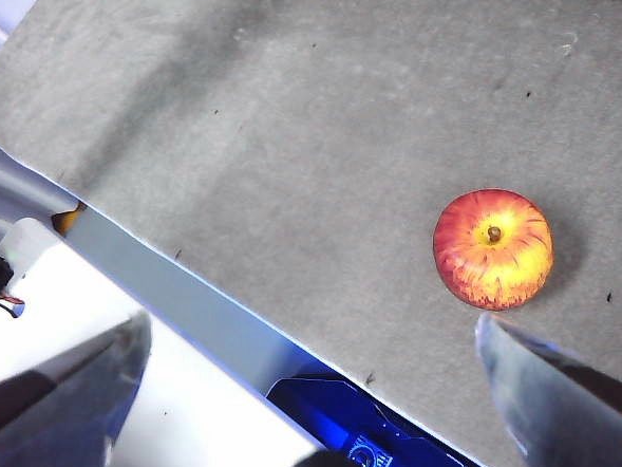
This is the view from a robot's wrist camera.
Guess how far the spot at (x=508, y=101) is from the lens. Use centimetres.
Approx. 37.4 cm

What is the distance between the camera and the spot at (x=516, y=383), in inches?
Approx. 4.4 in

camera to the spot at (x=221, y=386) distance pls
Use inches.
Approx. 14.9 in

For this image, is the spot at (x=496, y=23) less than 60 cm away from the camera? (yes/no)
Yes

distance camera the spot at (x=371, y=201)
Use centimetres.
Approx. 39.0 cm

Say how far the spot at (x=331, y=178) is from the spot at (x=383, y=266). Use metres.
Approx. 0.097 m

